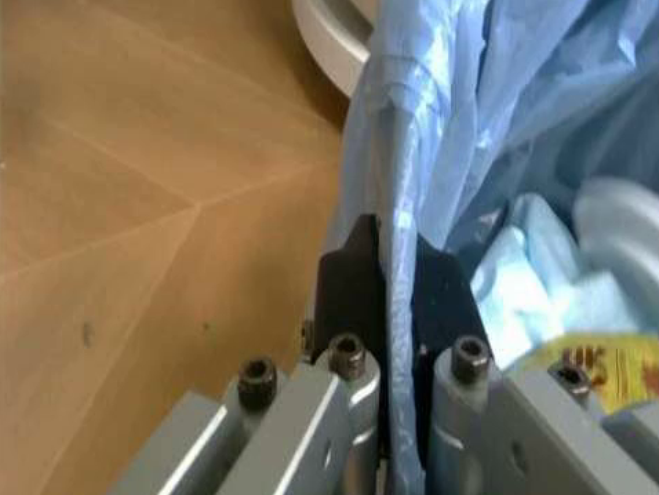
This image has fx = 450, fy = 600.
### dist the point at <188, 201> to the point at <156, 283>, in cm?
It's about 7 cm.

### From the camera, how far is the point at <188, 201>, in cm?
About 47 cm.

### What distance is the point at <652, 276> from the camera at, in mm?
The camera is 195 mm from the point at <652, 276>.

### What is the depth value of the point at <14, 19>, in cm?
I'd say 56 cm.

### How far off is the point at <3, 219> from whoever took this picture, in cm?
Approximately 46 cm.

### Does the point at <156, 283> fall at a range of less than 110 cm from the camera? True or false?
true

